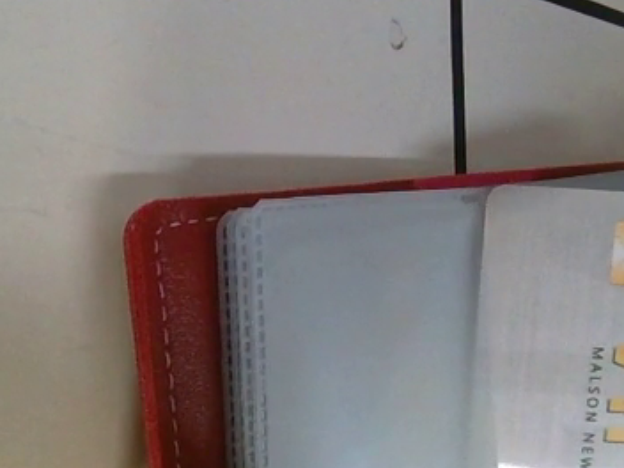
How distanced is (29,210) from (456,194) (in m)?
0.074

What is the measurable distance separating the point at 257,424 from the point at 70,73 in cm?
5.2

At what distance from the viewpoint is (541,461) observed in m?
0.130

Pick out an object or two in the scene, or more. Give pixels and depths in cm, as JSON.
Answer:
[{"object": "VIP credit card", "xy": [607, 433], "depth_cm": 12.9}, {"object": "card holder", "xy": [185, 360], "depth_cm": 9.0}]

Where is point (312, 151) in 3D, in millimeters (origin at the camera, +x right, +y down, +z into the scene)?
(0, -13, 116)

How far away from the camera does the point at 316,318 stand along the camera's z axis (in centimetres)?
10.1

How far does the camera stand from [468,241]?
0.128 metres

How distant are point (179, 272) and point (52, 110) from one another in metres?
0.026

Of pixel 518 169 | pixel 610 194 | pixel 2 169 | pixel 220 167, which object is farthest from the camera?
pixel 518 169

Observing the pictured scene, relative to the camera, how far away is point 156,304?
0.087 m

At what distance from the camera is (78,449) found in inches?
3.41

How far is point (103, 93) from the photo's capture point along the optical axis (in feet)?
0.297

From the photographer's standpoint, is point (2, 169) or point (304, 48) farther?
point (304, 48)

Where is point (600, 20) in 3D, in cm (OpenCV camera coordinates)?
(7.2, -5.3, 18.5)

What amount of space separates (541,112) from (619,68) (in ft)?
0.136

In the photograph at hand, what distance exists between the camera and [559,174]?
0.522 feet

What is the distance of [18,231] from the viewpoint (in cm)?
8.2

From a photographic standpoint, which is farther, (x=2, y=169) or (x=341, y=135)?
(x=341, y=135)
